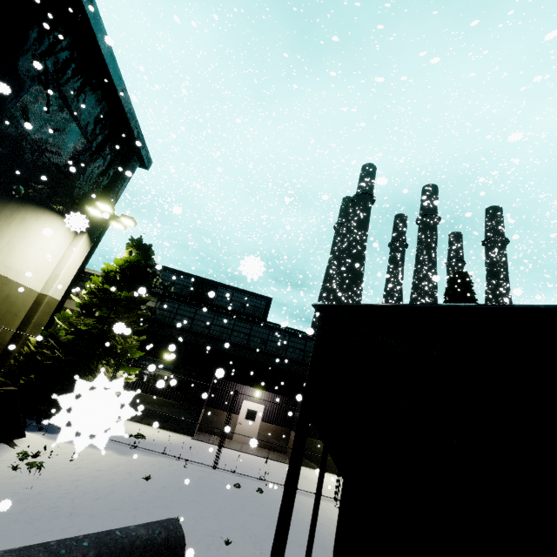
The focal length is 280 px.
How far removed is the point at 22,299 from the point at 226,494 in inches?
505

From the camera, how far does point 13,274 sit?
40.8 ft

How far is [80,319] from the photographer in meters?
13.7

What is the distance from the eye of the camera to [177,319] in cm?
1836

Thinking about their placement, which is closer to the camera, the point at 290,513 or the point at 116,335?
the point at 290,513

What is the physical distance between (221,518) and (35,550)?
4876 millimetres

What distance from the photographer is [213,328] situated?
18547mm

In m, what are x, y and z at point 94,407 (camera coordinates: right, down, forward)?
(-0.36, 0.25, 0.54)

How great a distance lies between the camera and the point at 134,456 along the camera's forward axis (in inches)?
270

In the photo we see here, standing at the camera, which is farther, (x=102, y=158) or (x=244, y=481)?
(x=102, y=158)

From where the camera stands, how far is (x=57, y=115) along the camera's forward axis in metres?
12.4

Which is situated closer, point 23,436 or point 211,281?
point 23,436

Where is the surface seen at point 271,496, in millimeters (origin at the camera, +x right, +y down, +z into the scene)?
(-242, 8073, 10312)

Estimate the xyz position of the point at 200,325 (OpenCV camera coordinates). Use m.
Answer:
(-5.17, 3.15, 18.47)

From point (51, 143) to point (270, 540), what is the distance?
17.1 meters

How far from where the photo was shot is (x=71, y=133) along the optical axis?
1343cm

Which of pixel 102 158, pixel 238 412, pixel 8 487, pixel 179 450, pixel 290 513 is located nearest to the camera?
pixel 290 513

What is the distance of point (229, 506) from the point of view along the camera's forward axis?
8.47 meters

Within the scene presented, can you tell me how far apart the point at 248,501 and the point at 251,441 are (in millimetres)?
6013

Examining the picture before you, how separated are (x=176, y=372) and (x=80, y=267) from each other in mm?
8053

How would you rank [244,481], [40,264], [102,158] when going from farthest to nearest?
[102,158]
[40,264]
[244,481]

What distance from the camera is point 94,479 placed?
7.88 metres

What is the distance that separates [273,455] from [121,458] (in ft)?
32.3
